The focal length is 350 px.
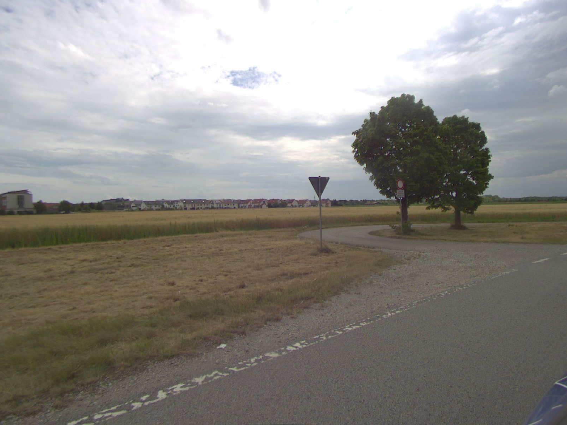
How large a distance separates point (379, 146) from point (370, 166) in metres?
2.50

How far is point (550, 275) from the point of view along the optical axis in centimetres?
773

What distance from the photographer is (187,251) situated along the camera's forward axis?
13211 millimetres

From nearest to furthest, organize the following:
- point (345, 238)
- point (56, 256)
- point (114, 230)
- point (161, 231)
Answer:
1. point (56, 256)
2. point (345, 238)
3. point (114, 230)
4. point (161, 231)

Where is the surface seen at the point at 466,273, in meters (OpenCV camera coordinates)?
(4.34, 1.38, 8.35)

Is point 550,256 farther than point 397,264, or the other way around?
point 550,256

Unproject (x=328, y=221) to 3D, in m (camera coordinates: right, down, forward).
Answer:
(4.23, 0.80, 32.94)

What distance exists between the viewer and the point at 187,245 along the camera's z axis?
14.6 metres

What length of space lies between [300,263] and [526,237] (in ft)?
45.5

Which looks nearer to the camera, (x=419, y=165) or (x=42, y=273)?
(x=42, y=273)

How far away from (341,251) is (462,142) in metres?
17.7

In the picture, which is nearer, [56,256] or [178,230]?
[56,256]

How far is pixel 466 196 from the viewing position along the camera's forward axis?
25.8 m

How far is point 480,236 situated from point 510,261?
9.33 m

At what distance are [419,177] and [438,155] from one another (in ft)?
12.3

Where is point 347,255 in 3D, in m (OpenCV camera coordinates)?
(2.08, 1.37, 11.55)

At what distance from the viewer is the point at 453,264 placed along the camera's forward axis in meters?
9.79

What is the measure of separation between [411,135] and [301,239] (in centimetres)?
935

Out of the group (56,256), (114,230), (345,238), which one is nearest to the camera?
(56,256)

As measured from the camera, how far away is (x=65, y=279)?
8562mm

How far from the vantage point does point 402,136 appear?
2076 centimetres

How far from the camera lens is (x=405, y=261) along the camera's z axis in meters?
10.6

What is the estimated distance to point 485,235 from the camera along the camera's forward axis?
62.0 feet
